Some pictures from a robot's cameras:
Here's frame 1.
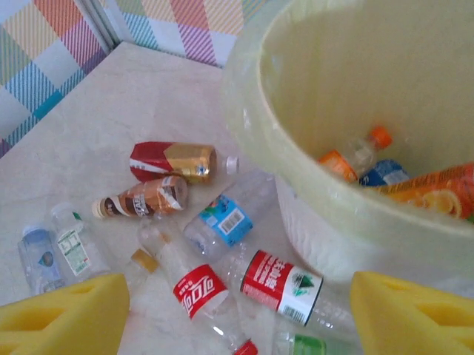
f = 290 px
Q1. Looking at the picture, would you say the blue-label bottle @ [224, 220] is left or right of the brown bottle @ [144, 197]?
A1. right

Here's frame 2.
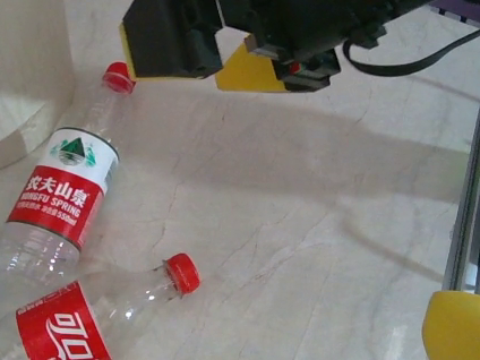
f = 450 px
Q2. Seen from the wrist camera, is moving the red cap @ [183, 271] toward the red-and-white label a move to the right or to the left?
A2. left

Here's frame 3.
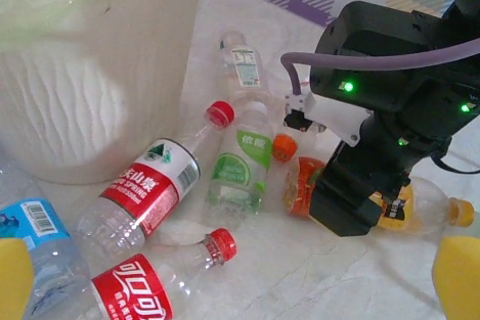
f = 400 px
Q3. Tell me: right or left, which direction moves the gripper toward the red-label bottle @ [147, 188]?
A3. left

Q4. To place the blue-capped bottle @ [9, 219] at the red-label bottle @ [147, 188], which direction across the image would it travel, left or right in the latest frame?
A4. right

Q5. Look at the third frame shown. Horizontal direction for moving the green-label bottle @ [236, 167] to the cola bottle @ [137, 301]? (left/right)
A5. left

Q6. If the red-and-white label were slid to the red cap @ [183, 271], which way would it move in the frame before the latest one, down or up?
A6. up

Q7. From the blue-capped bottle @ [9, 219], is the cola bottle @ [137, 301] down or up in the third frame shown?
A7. down

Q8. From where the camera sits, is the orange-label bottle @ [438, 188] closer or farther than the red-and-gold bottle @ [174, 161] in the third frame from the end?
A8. closer

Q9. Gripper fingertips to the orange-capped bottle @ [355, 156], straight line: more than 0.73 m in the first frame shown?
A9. no

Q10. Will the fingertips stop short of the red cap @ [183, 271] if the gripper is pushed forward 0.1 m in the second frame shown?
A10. yes

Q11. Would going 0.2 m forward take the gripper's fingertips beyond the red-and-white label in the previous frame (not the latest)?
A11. yes

